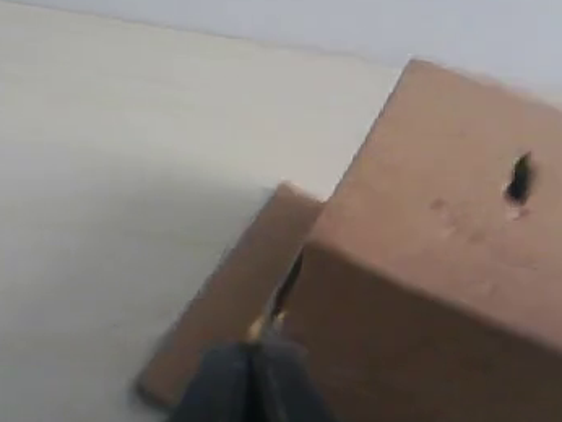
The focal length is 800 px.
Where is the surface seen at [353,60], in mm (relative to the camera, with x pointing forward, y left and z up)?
(676, -61, 127)

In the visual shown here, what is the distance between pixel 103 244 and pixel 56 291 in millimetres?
43

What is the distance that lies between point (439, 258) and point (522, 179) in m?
0.08

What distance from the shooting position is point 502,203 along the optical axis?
328mm

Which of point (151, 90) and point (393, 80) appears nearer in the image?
point (151, 90)

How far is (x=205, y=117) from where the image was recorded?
0.55 m

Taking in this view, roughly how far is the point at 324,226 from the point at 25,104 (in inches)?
11.68

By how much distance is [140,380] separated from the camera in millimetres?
344

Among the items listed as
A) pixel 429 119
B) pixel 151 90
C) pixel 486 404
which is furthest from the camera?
pixel 151 90

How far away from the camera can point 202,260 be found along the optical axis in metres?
0.42

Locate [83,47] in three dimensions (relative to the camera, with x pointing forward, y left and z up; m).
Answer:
(0.594, 0.149, 0.123)

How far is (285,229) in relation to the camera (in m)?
0.45

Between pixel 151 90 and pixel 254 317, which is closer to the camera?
pixel 254 317

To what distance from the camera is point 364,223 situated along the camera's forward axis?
296mm

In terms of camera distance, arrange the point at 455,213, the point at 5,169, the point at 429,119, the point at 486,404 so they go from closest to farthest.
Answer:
the point at 486,404, the point at 455,213, the point at 429,119, the point at 5,169

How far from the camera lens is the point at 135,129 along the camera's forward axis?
0.52 m

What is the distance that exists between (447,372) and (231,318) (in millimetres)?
132

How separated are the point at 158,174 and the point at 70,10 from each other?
238 millimetres

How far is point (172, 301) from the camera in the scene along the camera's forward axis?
393mm

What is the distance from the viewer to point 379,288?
27.6 centimetres

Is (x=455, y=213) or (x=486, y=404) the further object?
(x=455, y=213)

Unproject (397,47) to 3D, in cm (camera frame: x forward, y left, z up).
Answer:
(67.5, -9.8, 13.8)

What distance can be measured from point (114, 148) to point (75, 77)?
0.09m
